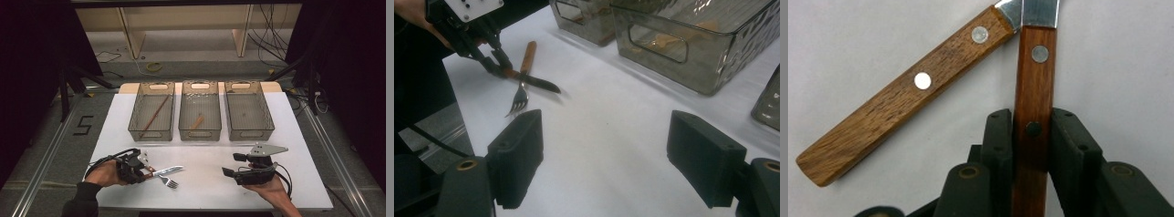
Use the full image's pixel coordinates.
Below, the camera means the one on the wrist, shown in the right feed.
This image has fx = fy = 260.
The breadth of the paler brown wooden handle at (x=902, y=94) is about 14 millimetres.
